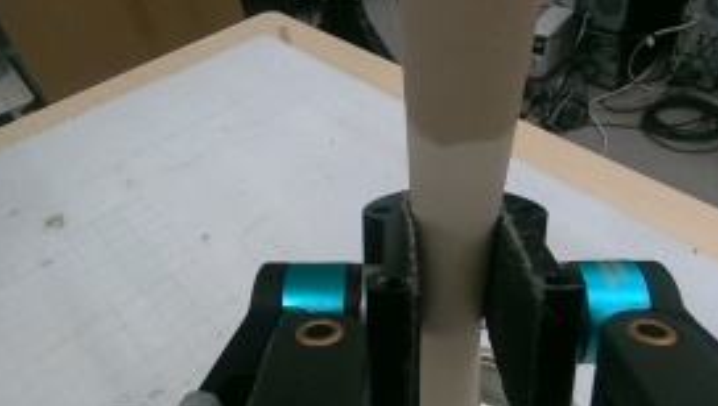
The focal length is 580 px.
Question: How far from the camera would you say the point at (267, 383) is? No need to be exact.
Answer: About 6 centimetres

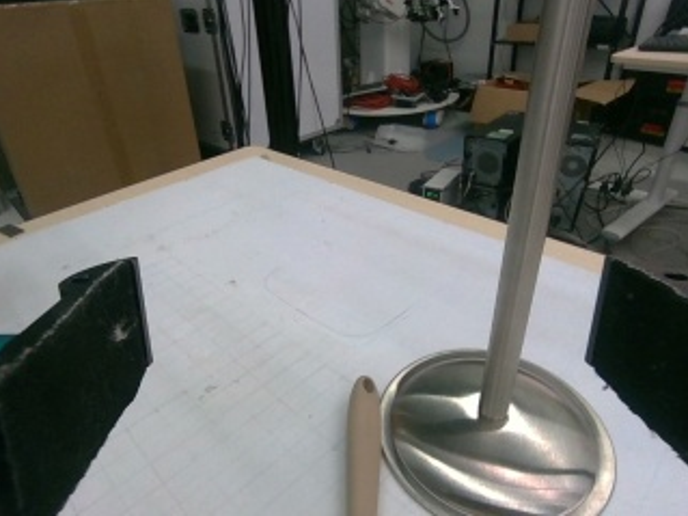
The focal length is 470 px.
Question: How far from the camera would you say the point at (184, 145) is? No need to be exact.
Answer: About 208 centimetres

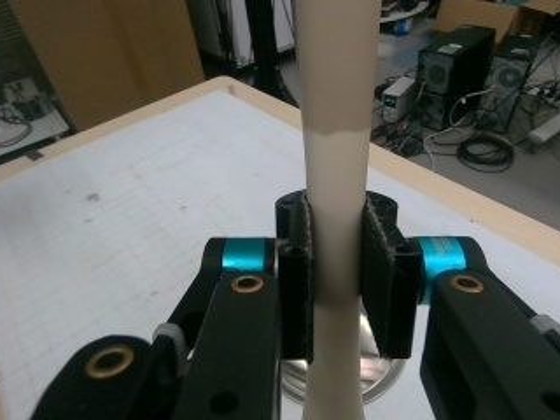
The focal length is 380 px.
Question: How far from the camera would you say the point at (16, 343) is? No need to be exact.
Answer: About 41 centimetres

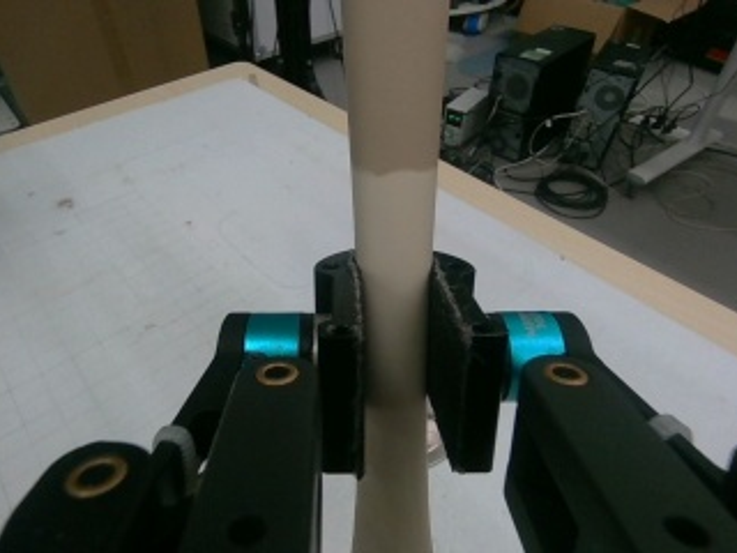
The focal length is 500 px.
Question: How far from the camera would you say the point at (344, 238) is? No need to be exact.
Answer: About 51 centimetres

